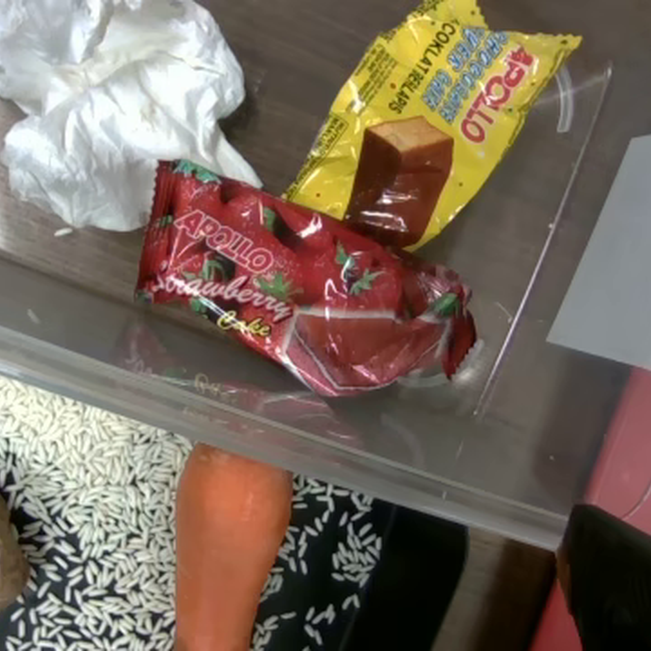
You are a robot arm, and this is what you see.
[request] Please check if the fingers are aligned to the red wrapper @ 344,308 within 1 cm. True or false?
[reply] False.
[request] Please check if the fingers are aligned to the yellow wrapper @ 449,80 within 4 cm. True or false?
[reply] False.
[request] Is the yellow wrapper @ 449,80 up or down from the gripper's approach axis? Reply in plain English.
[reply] In the gripper's frame, the vertical direction toward the yellow wrapper @ 449,80 is up.
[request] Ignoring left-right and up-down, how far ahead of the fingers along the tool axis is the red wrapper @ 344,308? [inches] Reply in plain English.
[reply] Along the tool axis, the red wrapper @ 344,308 sits beyond the tool tip by 3.9 in.
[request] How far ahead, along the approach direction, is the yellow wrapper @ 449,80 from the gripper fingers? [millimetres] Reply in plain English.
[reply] The remaining forward travel before the fingers are even with the yellow wrapper @ 449,80 is 131 mm.
